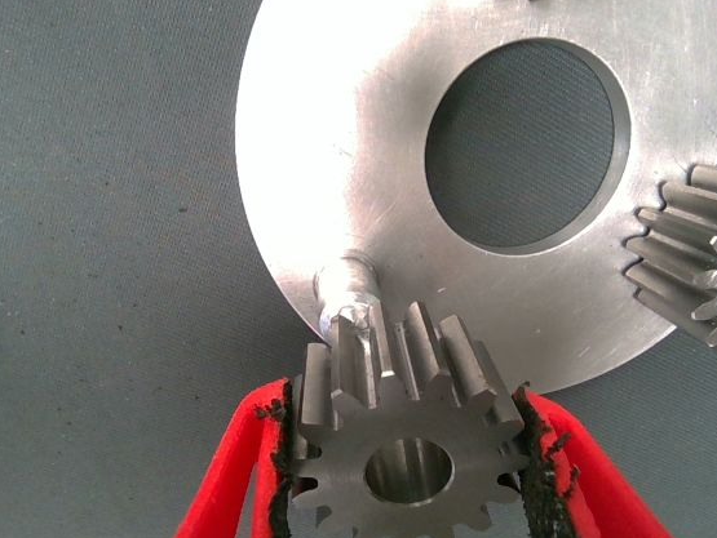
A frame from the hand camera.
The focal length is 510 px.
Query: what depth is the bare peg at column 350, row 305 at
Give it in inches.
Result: 3.9
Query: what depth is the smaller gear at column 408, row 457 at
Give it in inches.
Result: 3.6
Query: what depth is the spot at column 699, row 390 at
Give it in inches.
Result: 6.3
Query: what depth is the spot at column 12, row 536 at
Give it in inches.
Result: 5.9
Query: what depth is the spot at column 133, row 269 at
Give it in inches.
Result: 5.0
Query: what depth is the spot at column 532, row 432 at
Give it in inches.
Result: 3.2
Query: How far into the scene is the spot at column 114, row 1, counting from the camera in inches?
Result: 4.3
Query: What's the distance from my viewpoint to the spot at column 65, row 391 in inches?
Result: 5.4
